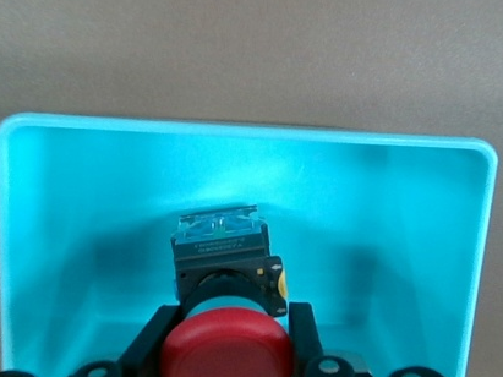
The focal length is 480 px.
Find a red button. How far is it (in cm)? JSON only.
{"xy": [228, 356], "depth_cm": 12.6}
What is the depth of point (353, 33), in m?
0.201
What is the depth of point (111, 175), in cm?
19.9
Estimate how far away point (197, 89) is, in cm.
19.9
